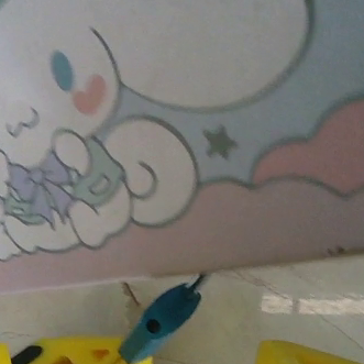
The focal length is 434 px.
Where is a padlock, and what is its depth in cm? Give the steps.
Pixel: (160, 321)
Opposite edges: (151, 303), (177, 329)
Size in pixels = √((177 − 151)² + (329 − 303)²) = 37 px
True size ≈ 1.1 cm
Depth = focal length × true size / size in pixels = 434 × 1.1 / 37 = 12.9 cm
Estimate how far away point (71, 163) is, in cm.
9.3
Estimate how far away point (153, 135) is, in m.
0.079
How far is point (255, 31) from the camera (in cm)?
6.2
